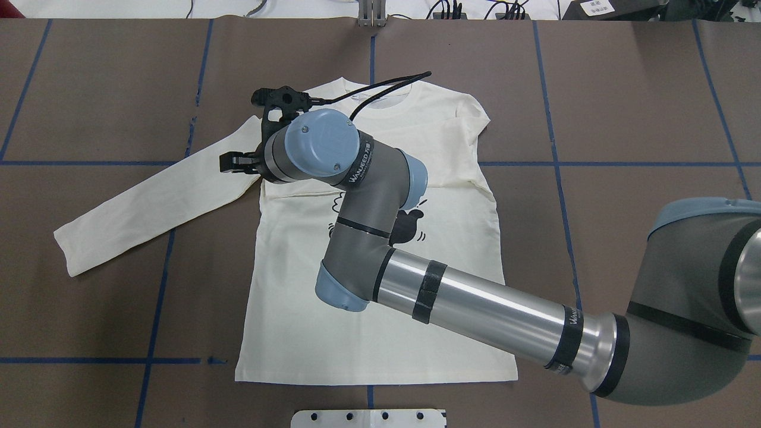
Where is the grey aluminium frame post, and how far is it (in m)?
(371, 12), 0.986 m
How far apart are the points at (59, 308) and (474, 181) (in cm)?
84.3
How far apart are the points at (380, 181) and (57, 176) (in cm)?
77.4
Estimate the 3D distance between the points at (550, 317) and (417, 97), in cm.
62.7
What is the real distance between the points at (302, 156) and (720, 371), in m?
0.483
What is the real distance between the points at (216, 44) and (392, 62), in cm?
42.8
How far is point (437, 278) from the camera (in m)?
0.502
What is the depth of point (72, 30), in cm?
102.5
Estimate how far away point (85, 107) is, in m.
0.939
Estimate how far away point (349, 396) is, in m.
0.736
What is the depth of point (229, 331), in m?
0.770
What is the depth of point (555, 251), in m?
0.831
